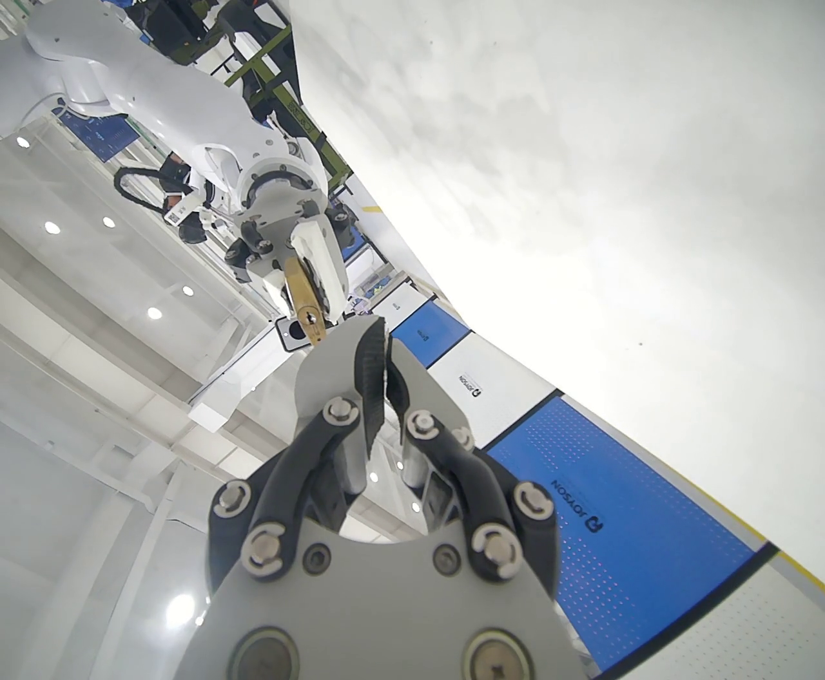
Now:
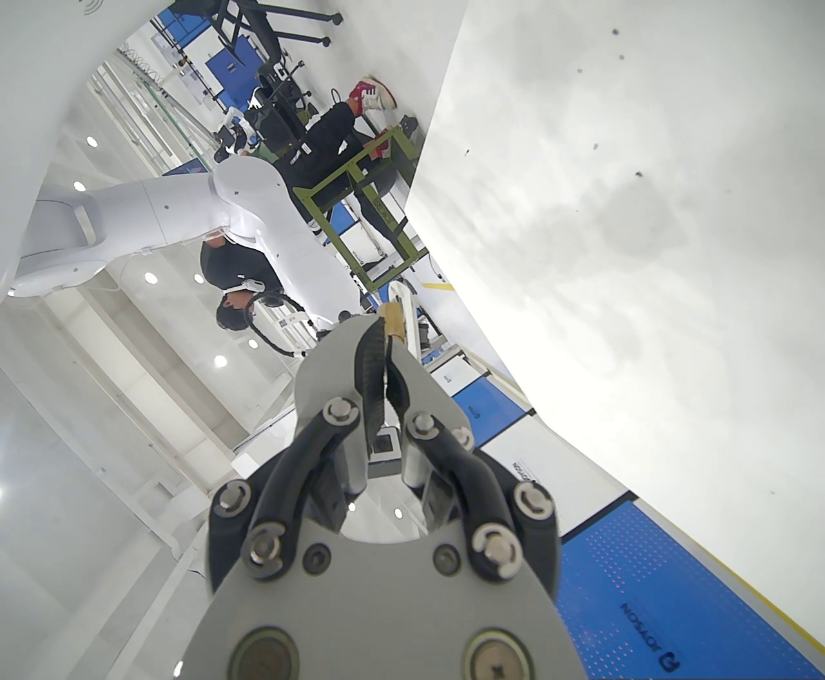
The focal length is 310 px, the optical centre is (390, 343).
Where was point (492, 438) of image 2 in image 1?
[439, 357]
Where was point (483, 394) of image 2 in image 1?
[431, 318]
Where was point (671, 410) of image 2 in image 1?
[548, 279]
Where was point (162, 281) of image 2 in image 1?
[65, 230]
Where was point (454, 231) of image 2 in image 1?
[346, 116]
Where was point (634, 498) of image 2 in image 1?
[561, 394]
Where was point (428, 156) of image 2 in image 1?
[294, 14]
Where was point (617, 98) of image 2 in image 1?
out of view
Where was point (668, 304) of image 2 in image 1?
[522, 147]
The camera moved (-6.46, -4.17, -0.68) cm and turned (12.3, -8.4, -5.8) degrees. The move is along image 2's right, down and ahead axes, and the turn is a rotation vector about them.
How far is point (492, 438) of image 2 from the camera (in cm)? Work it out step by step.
In image 1: (439, 357)
Lens distortion: small
Without the rotation = (439, 357) rotated by (-12.3, 8.4, 5.8) degrees = (484, 435)
Parallax in x = 484 - 492 = -8 px, too small to triangulate
Depth by eye ≈ 335.5 cm
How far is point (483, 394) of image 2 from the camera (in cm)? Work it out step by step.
In image 1: (431, 318)
Lens distortion: small
Without the rotation = (431, 318) rotated by (-12.3, 8.4, 5.8) degrees = (478, 392)
Parallax in x = 478 - 483 = -5 px, too small to triangulate
Depth by eye ≈ 417.4 cm
